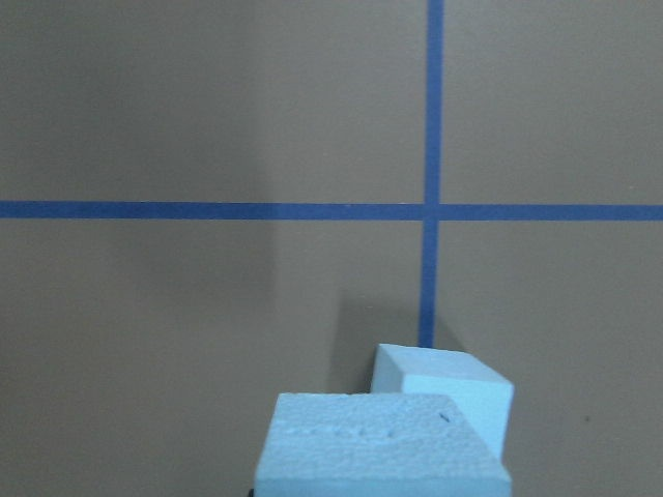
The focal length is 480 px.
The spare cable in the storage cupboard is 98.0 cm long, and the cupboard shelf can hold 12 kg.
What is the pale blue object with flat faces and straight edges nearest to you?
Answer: It is a pale blue block.
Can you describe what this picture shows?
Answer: Two pale blue blocks, one partly hiding the other, are seen from above a plain greyish surface crossed by two dark blue lines.
How far does the camera sit from the point at (194,254) (millimetres)? A rough figure will do.
Answer: 284
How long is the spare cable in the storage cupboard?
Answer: The spare cable is 98.0 cm long.
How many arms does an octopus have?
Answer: An octopus has eight arms.
whether the resting block at (445,386) is farther from the viewer than the held block at (378,450)
Return a boolean.
Answer: True
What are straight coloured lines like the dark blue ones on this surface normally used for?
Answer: They are normally used to mark out areas or positions on a surface.
Under 200 mm from the camera, the point at (510,411)? Return a boolean.
Answer: False
what is distance of the point at (197,352) to the camera
Use millimetres. A rough figure will do.
Answer: 289
